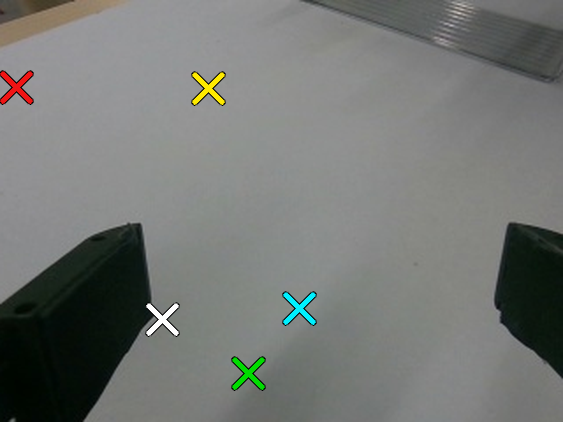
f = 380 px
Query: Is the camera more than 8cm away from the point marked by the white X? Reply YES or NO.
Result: YES.
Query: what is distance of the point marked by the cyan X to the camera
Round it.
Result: 17cm.
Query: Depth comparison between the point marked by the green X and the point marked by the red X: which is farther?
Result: The point marked by the red X.
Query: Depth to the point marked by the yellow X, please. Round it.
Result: 28cm.
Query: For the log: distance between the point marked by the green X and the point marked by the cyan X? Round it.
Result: 4cm.
